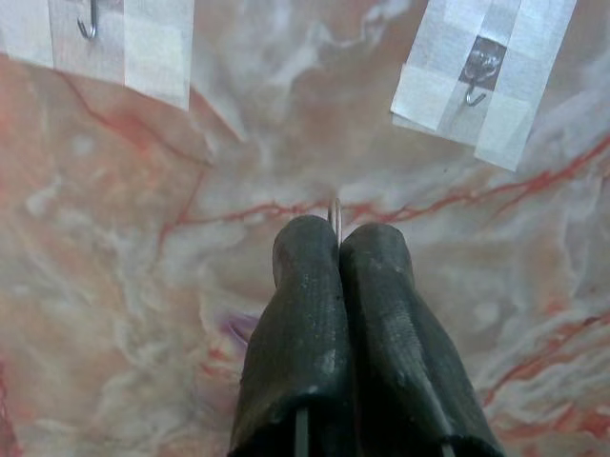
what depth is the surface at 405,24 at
Approx. 21.4 centimeters.
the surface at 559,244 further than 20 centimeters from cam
Yes.
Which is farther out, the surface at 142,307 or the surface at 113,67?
The surface at 142,307.
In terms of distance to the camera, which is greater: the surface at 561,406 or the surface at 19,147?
The surface at 561,406.
